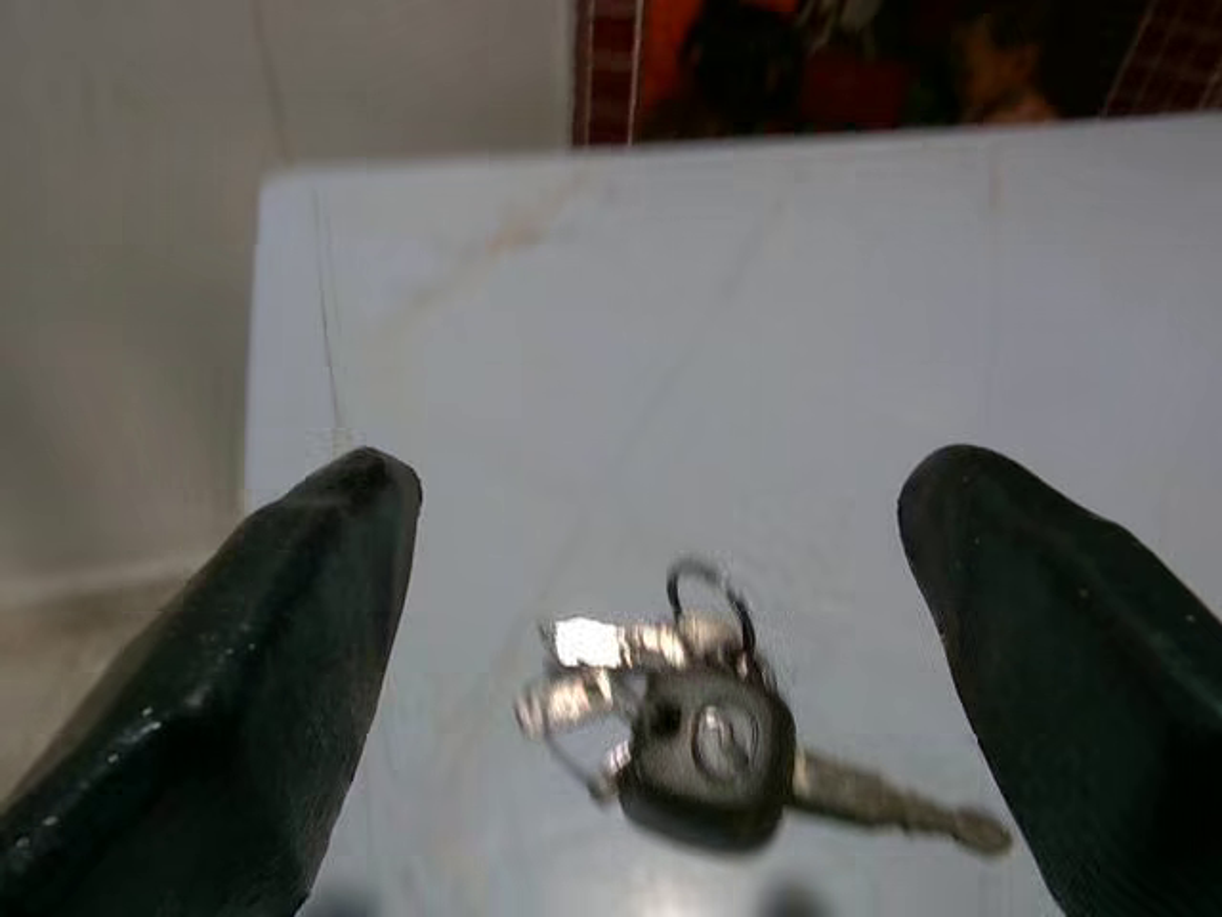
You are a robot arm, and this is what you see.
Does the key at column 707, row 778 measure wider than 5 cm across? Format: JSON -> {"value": false}
